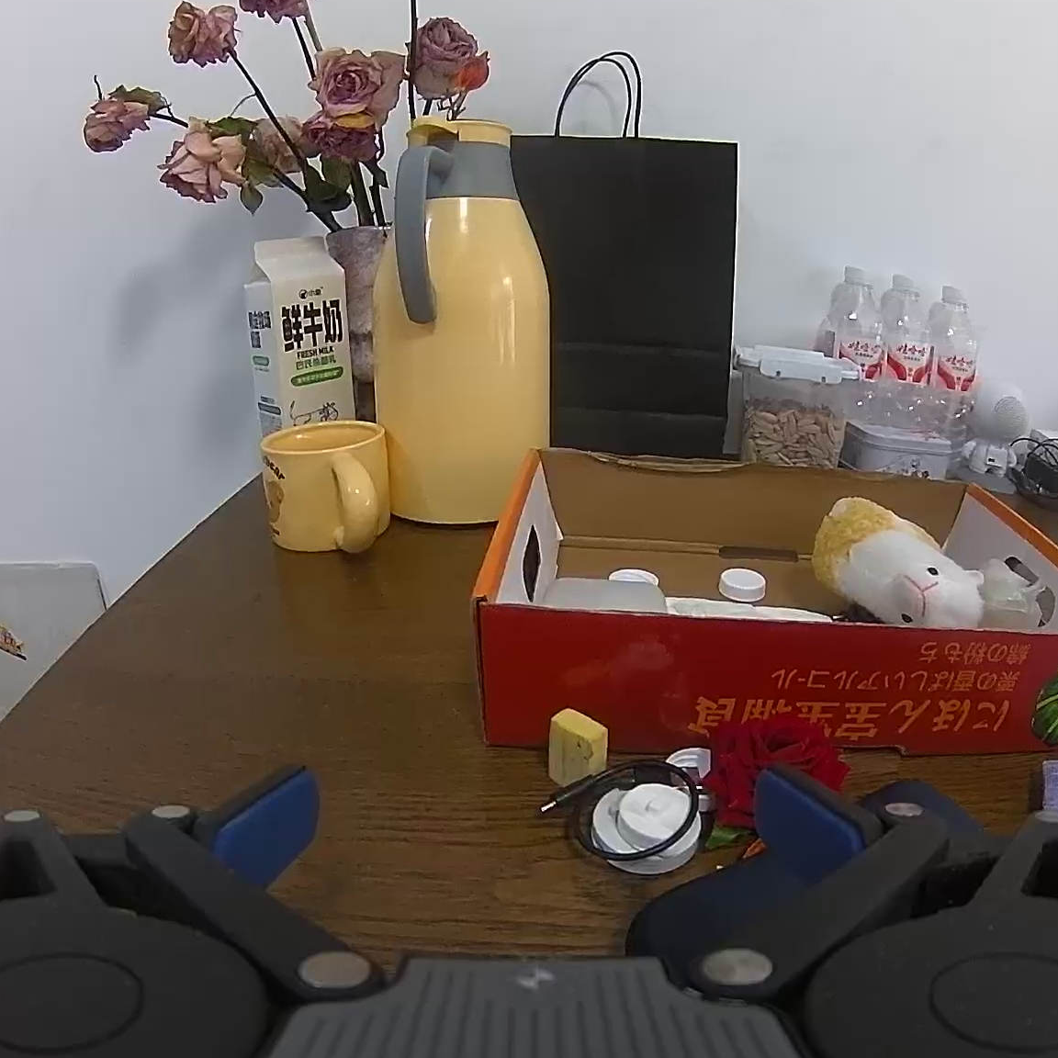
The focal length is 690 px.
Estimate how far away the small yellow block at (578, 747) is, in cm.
27.8
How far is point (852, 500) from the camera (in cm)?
37.4
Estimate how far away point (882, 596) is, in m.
0.33
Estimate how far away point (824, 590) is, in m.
0.43
